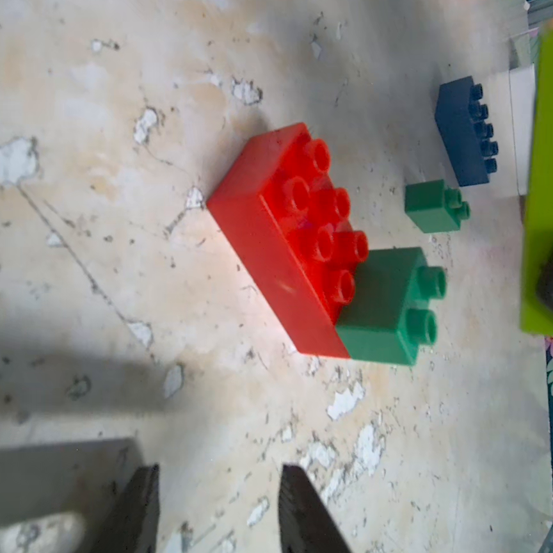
| gripper opening for the blue brick @ <459, 133> | 3 cm |
| real length of the blue brick @ <459, 133> | 7 cm |
| greater camera distance (the blue brick @ <459, 133>, the red brick @ <280, 237>) | The blue brick |
